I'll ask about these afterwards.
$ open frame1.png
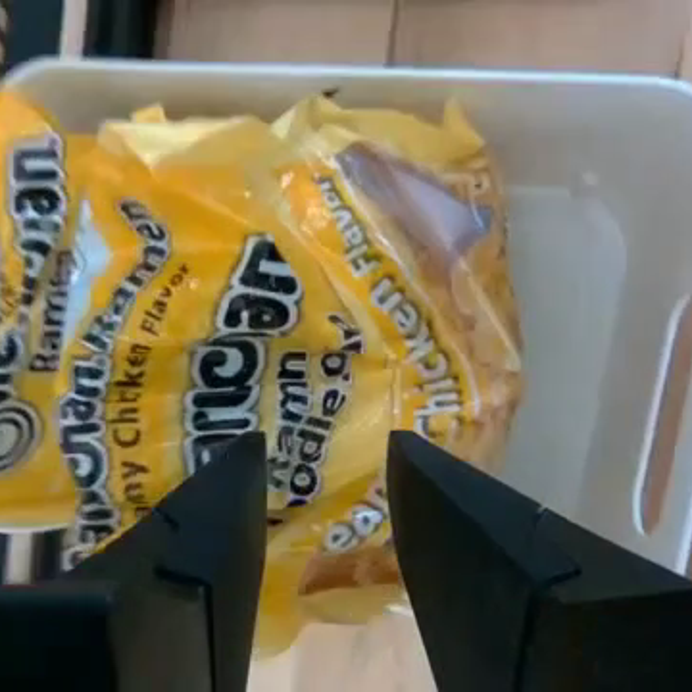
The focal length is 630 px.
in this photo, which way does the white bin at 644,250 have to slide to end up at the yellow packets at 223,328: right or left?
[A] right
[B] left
B
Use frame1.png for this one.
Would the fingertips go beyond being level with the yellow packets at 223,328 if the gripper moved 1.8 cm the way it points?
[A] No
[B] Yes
A
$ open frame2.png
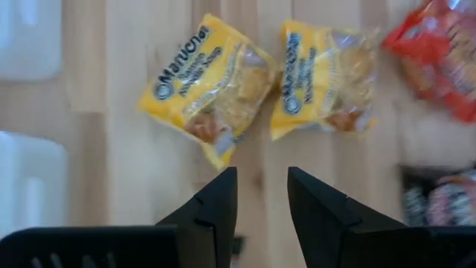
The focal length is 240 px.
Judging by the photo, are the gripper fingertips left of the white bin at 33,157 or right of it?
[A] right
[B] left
A
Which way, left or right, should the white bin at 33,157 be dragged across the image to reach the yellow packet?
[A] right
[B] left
A
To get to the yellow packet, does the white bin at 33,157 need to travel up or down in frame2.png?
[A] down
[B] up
B
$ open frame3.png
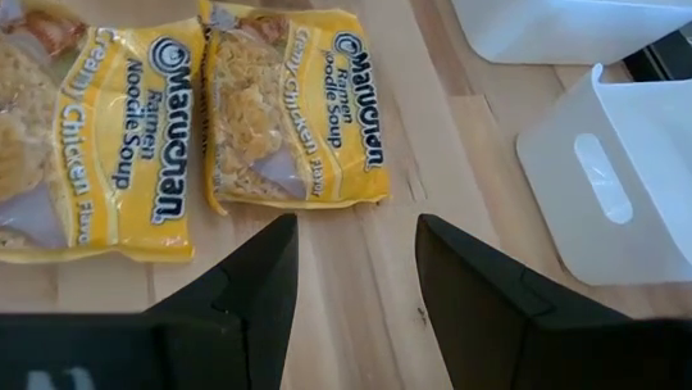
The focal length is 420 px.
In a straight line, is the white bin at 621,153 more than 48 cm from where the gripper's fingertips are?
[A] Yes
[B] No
B
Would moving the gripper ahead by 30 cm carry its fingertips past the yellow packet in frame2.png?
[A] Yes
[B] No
A
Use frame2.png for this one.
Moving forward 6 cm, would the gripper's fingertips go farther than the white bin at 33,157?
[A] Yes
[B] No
B
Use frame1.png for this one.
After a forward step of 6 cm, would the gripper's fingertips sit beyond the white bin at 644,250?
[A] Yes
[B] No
B
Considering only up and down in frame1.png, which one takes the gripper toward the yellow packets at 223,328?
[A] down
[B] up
B
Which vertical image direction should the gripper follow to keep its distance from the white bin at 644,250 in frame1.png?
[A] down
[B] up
A
